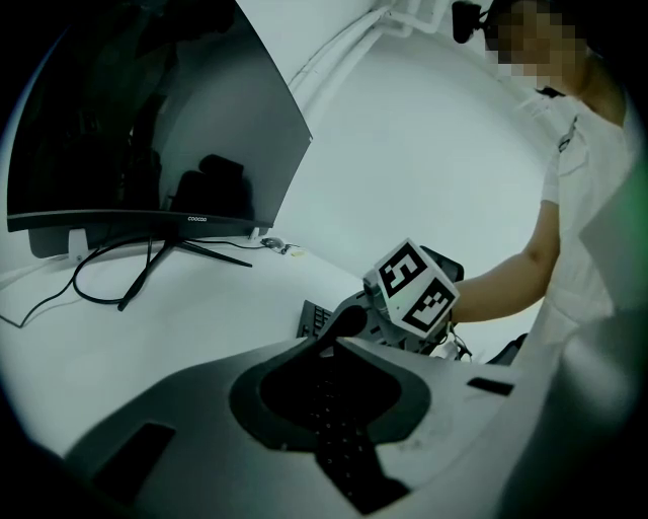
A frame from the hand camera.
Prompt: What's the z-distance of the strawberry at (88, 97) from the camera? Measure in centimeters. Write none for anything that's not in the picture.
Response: none

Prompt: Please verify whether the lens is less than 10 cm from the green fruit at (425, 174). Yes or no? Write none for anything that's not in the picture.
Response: none

